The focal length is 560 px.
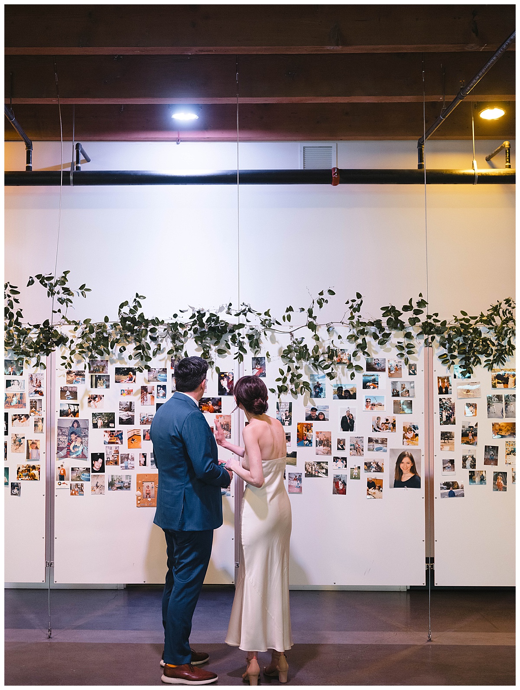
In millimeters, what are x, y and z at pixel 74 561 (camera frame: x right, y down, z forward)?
(-1469, 1720, 4418)

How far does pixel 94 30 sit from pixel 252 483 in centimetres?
316

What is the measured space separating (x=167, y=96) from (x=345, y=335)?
8.10ft

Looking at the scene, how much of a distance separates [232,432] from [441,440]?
1675 mm

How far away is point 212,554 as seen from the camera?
4453 millimetres

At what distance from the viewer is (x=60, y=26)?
3.77m

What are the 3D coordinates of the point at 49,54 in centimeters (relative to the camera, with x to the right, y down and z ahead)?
(-156, -215, 412)

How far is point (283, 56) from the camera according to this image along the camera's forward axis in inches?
180

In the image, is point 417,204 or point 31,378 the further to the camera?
point 417,204

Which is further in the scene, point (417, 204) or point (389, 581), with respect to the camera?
point (417, 204)

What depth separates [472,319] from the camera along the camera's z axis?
4.59m

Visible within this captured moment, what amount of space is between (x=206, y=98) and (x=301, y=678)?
4.34 meters

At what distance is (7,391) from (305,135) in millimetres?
3566

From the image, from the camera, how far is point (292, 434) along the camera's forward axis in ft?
14.7

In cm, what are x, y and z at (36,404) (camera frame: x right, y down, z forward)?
(-180, 48, 447)

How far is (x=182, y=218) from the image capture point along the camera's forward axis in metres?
5.50

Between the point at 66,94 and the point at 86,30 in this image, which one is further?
the point at 66,94

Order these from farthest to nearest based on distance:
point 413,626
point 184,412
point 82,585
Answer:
1. point 82,585
2. point 413,626
3. point 184,412

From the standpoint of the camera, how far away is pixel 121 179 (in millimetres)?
5191

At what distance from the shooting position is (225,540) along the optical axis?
448 cm

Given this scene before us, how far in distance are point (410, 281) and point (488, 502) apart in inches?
85.4

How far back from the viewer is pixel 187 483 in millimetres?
3344

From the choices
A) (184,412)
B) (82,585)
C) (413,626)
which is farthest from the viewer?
(82,585)
